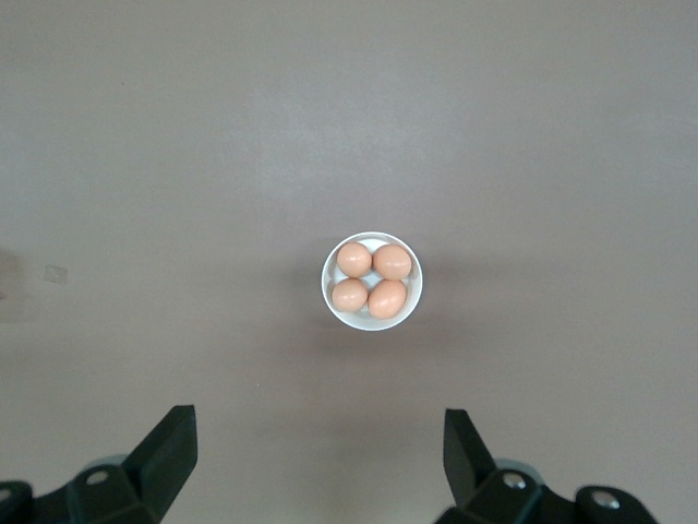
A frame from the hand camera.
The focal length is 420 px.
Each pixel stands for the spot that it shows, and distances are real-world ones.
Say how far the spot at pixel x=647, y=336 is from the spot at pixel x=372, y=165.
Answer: 16.9 inches.
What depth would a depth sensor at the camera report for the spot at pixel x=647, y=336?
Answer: 21.9 inches.
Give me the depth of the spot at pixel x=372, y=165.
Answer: 20.7 inches.
